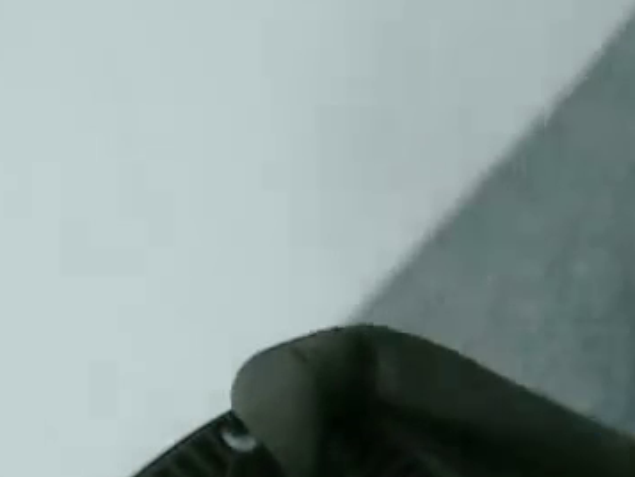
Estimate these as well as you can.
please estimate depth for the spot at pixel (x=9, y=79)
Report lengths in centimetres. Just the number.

40.3

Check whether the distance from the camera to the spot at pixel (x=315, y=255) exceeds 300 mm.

Yes

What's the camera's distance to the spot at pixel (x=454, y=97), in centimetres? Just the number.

48.5

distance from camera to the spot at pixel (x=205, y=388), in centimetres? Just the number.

49.9

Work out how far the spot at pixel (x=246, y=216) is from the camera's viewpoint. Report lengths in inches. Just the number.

18.4

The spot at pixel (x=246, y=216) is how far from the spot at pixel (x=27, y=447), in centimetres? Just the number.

18.5

